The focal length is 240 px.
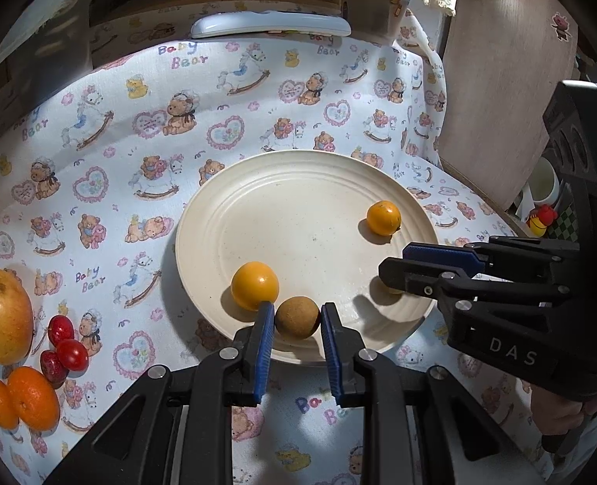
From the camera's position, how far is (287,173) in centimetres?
22.4

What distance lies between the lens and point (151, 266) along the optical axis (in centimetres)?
16.2

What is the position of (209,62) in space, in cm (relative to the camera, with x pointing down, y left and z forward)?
(-13.7, 6.6, 13.4)

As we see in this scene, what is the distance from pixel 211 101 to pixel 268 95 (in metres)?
0.054

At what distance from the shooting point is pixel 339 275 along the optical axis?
0.164 m

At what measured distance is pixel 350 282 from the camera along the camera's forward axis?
161mm

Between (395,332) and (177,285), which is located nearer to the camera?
(395,332)

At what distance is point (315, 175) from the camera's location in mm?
229

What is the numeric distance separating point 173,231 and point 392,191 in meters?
0.201

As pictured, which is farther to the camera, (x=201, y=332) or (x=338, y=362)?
(x=201, y=332)

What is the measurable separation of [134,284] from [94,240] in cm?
7.2

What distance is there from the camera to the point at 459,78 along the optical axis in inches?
9.12

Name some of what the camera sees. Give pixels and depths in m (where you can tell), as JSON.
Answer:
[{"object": "large yellow fruit", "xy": [5, 316]}, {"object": "plate", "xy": [295, 190], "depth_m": 0.215}, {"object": "white remote control", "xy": [270, 22]}, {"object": "small brown round fruit", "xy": [298, 317], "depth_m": 0.113}, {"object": "teddy-bear cloth", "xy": [140, 143], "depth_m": 0.149}]

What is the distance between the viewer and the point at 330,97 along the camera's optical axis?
227 mm

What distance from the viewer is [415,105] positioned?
0.291m

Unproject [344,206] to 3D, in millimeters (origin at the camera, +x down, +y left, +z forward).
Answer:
(-32, -41, 209)

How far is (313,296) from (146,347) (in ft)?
0.390

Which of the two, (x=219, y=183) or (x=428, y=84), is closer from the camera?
(x=219, y=183)
